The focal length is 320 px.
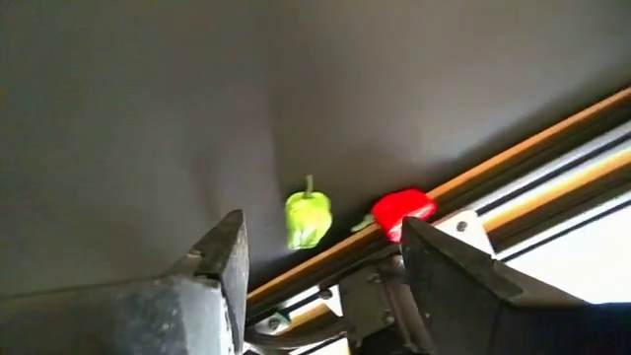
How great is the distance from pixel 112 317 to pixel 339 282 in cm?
19.0

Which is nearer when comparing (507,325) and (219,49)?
(507,325)

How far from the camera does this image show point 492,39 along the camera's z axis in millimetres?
164

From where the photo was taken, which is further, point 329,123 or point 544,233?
point 544,233

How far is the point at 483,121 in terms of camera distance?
7.34 inches

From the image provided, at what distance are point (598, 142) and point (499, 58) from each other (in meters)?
0.077

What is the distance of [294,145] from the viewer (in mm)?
186

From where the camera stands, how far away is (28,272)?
21.9 cm

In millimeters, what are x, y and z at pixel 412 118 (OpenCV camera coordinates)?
(56, -33, 183)

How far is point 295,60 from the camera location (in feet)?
0.534

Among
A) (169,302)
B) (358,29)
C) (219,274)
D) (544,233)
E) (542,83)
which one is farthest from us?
(544,233)

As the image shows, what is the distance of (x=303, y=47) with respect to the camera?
0.160 metres

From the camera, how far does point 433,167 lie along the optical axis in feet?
0.653

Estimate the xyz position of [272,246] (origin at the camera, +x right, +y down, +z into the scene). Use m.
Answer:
(-0.029, 0.047, 0.221)

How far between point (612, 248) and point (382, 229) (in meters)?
0.160

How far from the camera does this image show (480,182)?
0.652 ft

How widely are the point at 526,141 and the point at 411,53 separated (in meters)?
0.094

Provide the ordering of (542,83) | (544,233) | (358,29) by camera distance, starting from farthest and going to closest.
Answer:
(544,233) > (542,83) > (358,29)

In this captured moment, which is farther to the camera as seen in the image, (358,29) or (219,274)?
(358,29)

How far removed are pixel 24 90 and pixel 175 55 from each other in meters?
0.079

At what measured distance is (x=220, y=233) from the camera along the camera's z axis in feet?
0.271

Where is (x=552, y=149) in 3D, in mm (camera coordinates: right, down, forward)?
(139, -16, 186)

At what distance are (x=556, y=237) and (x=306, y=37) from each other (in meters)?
0.201
